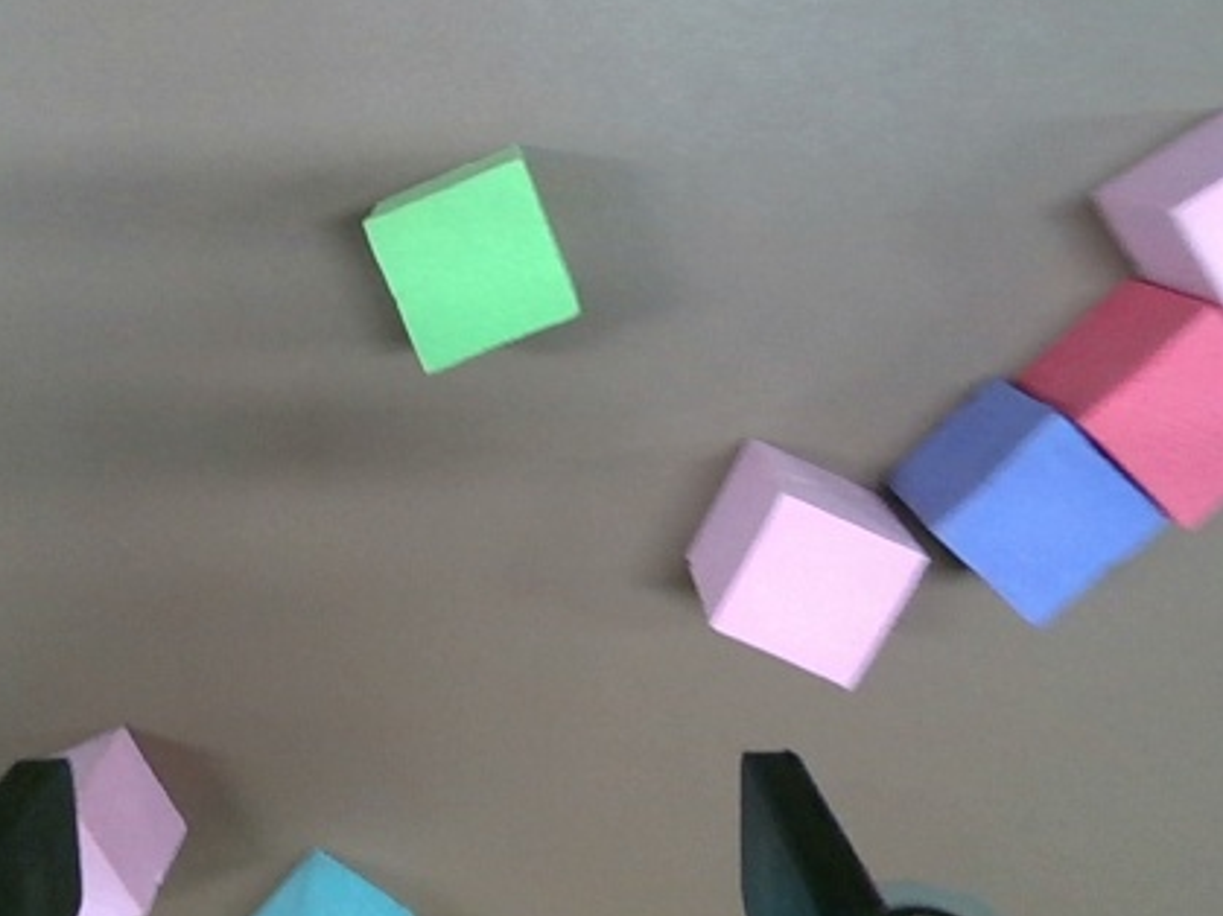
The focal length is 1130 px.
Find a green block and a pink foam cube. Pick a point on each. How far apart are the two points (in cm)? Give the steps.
Green block: pixel (468, 255), depth ≈ 39.8 cm
Pink foam cube: pixel (1157, 371), depth ≈ 39.4 cm
Gap in the image plane ≈ 24.5 cm
Depth gap = 39.8 - 39.4 = 0.4 cm
Straight-line distance = √(gap in the image plane² + depth gap²) = √(24.5² + 0.4²) = 24.5 cm
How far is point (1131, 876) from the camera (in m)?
0.501
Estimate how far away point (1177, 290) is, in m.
0.418
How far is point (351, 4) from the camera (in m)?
0.431
